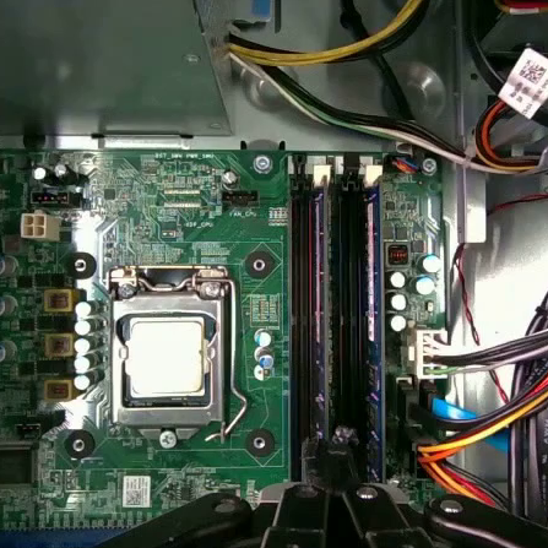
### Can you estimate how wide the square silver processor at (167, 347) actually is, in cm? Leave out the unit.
3.2

